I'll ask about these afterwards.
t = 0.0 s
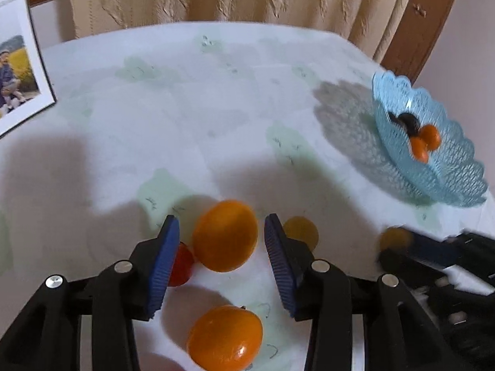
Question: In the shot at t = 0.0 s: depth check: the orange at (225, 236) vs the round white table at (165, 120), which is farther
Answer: the round white table

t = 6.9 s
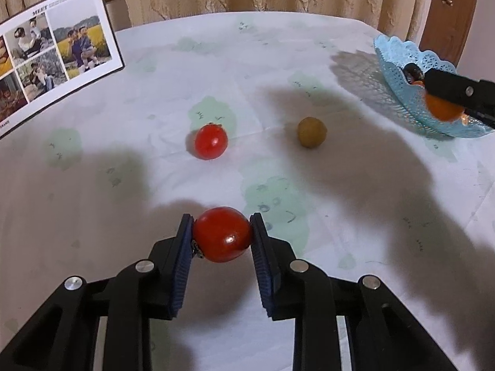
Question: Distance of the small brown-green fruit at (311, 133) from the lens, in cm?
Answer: 18.6 cm

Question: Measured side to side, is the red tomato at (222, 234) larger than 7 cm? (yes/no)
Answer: no

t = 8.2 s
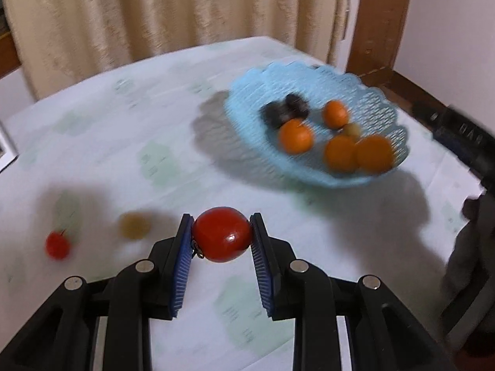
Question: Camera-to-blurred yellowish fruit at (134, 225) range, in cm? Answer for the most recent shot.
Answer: 19.4 cm

